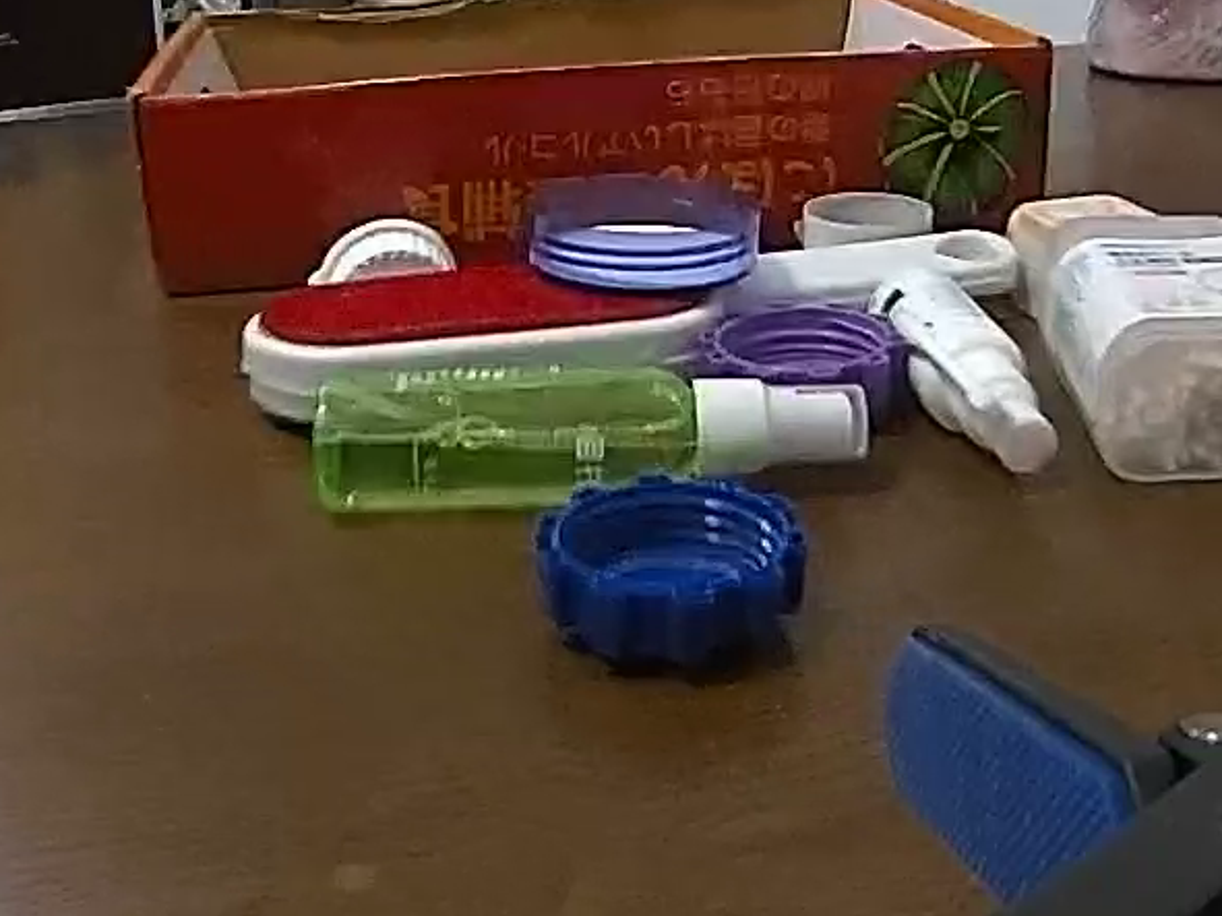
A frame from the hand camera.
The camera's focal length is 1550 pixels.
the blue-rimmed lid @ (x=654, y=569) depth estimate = 29.1 cm.
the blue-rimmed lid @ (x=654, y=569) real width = 5.2 cm.
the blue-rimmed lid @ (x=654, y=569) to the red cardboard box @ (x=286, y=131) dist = 25.8 cm.
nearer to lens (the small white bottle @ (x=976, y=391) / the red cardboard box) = The small white bottle.
